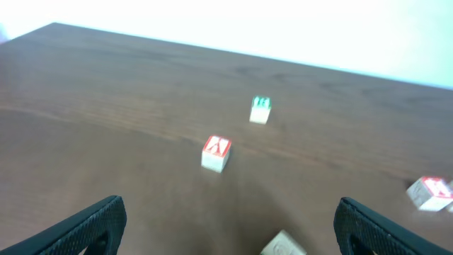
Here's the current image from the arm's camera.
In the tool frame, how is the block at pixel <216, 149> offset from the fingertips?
Left: 1.5 cm; down: 8.2 cm; forward: 18.3 cm
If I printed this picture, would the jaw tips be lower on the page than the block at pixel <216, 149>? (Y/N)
Y
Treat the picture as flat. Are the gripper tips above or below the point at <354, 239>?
Above
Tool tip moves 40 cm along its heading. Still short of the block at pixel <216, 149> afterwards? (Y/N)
N
